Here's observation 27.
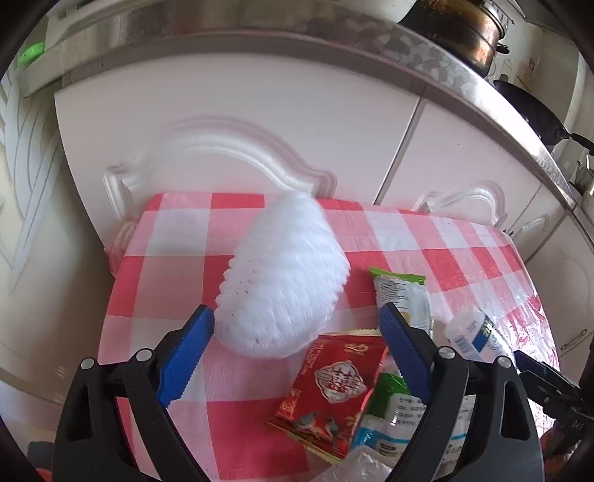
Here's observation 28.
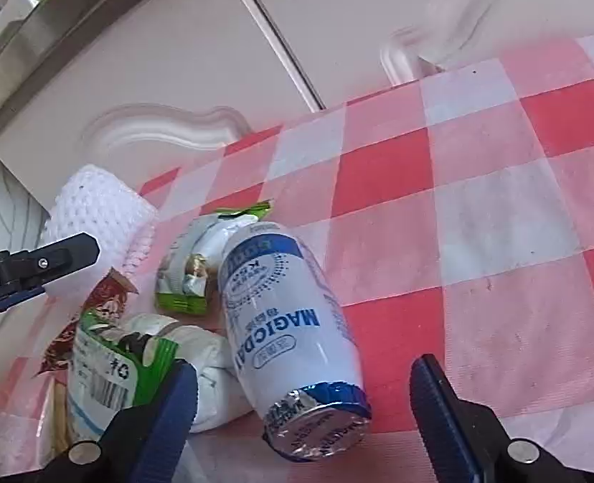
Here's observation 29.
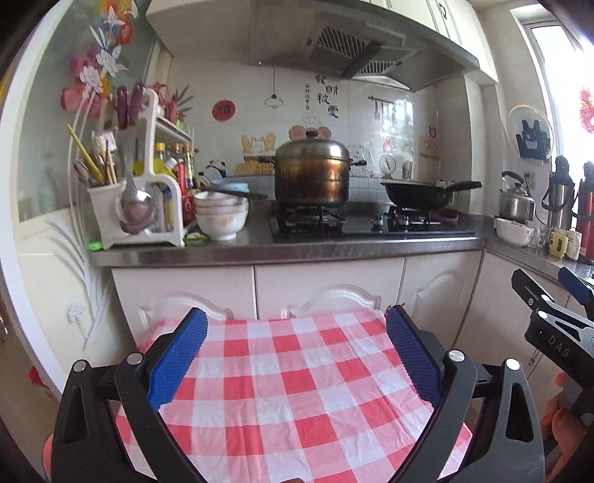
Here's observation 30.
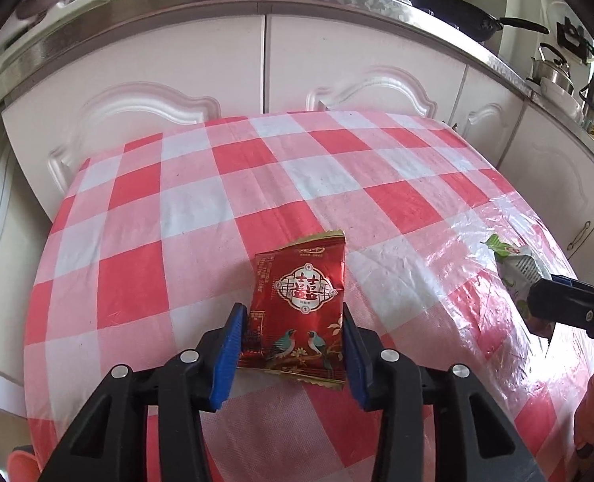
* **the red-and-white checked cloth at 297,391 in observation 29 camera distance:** 34.9 cm
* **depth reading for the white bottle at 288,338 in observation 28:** 13.0 cm
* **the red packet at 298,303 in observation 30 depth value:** 10.8 cm
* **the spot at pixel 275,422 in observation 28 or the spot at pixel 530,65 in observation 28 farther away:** the spot at pixel 530,65 in observation 28
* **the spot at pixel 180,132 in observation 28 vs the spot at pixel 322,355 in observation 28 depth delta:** 25.3 cm
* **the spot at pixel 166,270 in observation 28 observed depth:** 23.1 cm
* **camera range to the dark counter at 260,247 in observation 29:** 48.7 cm
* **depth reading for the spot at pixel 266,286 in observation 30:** 11.6 cm
